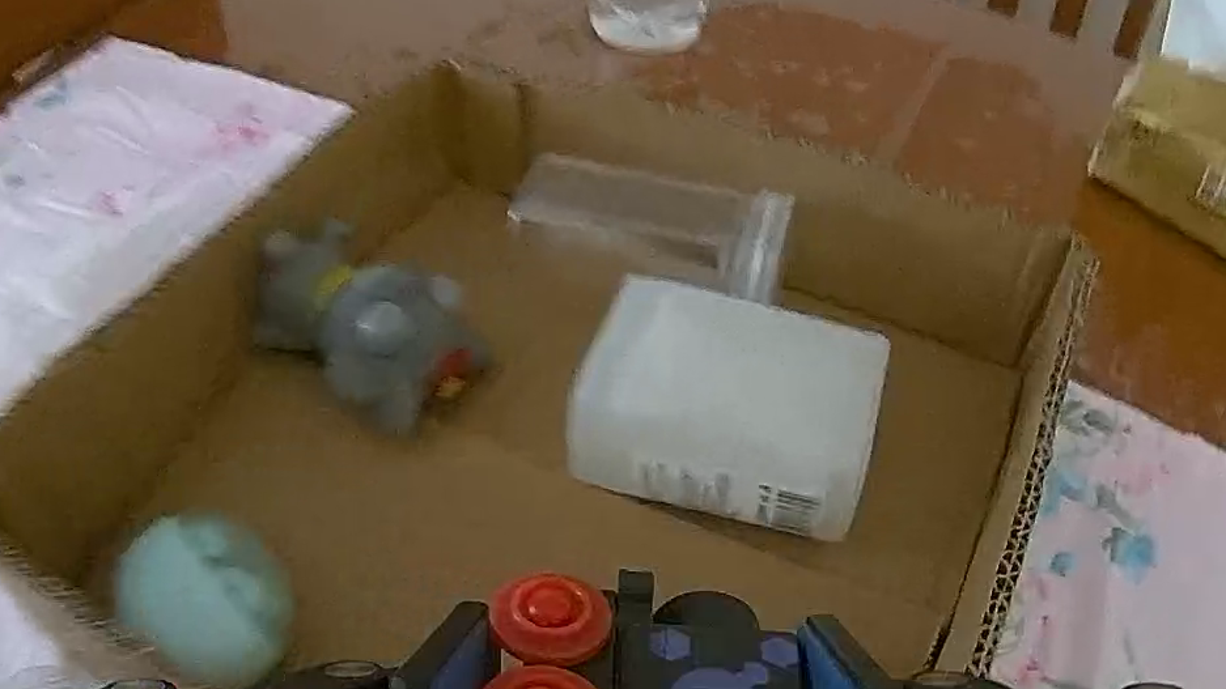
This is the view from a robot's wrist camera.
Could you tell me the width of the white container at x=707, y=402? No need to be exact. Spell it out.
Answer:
eight centimetres
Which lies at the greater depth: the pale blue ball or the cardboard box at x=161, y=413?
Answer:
the cardboard box
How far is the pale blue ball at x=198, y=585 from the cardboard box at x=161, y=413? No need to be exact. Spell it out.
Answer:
seven centimetres
